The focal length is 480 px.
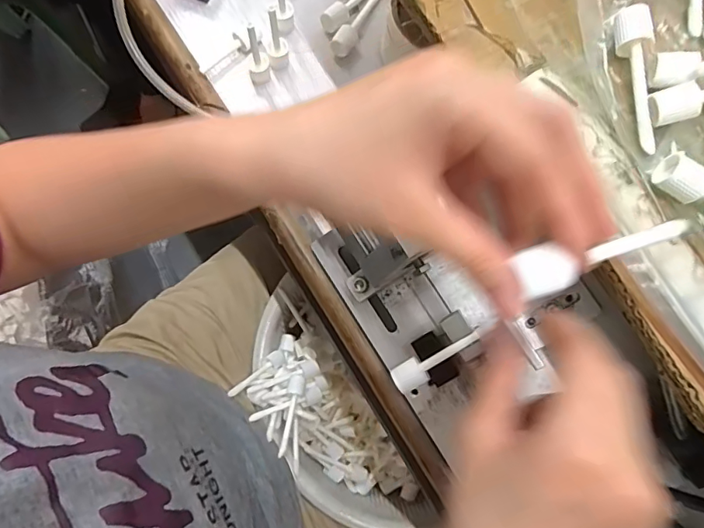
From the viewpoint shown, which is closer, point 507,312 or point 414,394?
point 507,312

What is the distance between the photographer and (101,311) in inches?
27.40

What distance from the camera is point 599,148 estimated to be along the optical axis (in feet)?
0.814

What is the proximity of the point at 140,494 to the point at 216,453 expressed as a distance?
0.098 meters

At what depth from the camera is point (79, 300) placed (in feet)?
2.182

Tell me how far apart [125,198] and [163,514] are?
0.517 ft

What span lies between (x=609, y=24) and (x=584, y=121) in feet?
0.248

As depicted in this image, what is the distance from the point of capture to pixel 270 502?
0.384 m

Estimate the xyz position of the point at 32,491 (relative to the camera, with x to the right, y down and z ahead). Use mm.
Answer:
(-128, 91, 188)

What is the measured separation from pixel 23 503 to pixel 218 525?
107 millimetres

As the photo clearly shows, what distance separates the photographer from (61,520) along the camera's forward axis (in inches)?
7.82

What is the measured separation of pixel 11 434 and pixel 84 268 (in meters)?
0.553

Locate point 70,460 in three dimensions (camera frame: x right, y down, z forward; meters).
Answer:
(-0.123, 0.086, 0.206)

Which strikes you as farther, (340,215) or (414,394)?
(414,394)

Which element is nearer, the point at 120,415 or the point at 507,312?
the point at 507,312

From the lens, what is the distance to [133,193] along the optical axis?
0.225 meters

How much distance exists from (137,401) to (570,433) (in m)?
0.220

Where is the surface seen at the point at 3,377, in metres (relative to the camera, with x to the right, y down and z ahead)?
(-0.156, 0.051, 0.211)

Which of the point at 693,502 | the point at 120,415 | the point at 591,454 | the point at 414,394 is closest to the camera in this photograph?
the point at 591,454

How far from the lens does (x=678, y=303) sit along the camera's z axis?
23.2cm

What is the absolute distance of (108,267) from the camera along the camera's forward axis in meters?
0.699

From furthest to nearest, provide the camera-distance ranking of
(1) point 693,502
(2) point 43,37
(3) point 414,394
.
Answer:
(2) point 43,37 > (3) point 414,394 > (1) point 693,502

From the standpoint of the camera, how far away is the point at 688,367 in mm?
234
